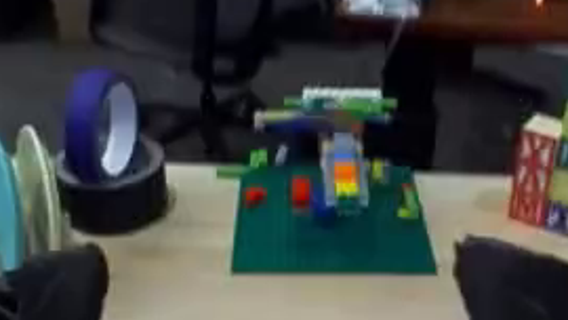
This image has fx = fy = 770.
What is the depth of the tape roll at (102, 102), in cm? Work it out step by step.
Real size ~ 8.6 cm
Edge pixels: (100, 70), (100, 180)
Size in pixels = 180 - 70 = 110 px
Depth = focal length * real size / size in pixels = 770 * 8.6 / 110 = 60.2 cm
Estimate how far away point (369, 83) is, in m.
2.90
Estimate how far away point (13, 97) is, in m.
2.91
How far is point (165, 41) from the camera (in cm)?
206.1
